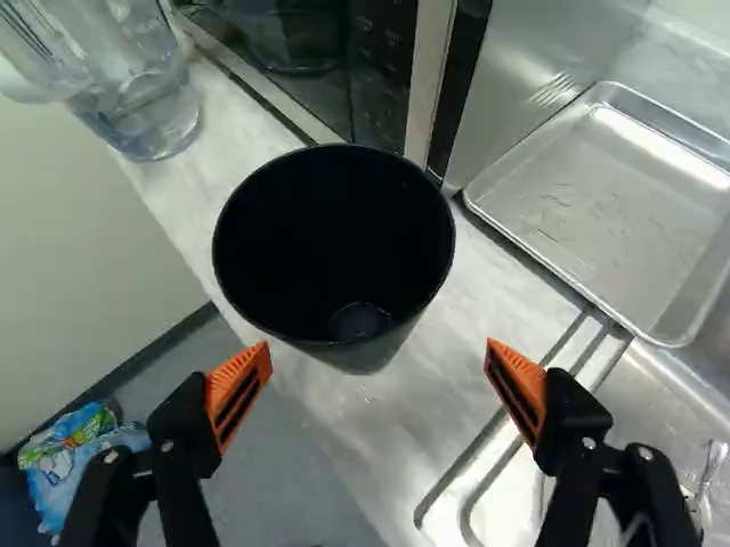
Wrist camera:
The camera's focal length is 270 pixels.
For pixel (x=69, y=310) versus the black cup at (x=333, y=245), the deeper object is pixel (x=69, y=310).
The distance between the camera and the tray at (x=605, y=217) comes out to 28.9 centimeters.
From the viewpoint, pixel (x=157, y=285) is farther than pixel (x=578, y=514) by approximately 76.2 centimeters.
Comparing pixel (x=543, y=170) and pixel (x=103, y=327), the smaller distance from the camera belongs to pixel (x=543, y=170).
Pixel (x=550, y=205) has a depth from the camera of 29.6 centimeters.
